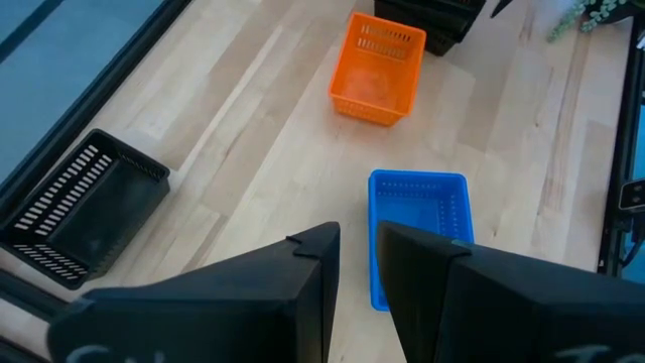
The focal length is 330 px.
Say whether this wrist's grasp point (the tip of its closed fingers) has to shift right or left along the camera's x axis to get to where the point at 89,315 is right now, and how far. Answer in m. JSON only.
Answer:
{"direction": "left", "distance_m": 0.037}

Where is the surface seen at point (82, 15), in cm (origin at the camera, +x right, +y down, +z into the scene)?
(-112.5, -78.5, 149.4)

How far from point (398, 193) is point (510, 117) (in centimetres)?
24.5

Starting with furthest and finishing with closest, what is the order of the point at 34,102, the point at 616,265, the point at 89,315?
the point at 34,102, the point at 616,265, the point at 89,315

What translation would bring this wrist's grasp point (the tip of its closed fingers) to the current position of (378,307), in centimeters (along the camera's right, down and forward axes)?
(4.9, 11.6, 25.2)

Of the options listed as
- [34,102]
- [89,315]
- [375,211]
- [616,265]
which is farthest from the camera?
[34,102]

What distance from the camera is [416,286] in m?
0.068

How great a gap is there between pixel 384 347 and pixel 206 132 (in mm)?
372

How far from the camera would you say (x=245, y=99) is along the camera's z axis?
0.489m

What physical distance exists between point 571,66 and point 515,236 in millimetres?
338

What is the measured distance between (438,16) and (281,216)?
1.199ft

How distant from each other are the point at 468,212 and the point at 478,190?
107 mm

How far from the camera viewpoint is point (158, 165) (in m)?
0.389

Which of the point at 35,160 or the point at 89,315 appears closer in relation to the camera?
the point at 89,315

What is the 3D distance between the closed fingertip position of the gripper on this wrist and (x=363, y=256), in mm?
330

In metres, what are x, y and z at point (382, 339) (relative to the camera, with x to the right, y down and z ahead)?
(0.070, 0.188, 0.395)

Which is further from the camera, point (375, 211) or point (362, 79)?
point (362, 79)

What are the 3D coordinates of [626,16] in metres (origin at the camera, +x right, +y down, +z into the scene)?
(0.534, -0.299, 0.575)

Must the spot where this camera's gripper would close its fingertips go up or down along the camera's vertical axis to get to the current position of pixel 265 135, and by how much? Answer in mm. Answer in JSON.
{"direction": "up", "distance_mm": 91}

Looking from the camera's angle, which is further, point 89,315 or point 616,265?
point 616,265

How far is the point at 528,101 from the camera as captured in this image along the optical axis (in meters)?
0.531

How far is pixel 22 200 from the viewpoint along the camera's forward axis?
405 mm

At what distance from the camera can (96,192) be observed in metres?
0.416

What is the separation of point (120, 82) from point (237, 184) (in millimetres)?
231

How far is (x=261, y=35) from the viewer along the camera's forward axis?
52.6 cm

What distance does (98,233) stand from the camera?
400mm

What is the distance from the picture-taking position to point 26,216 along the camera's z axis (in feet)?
1.204
